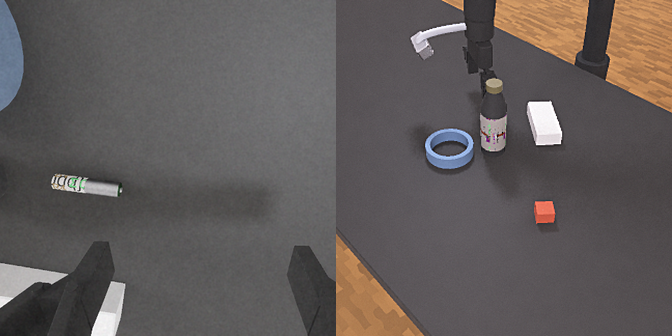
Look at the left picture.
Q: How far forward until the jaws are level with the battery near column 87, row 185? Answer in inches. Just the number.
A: 1.6
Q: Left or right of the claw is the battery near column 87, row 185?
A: left
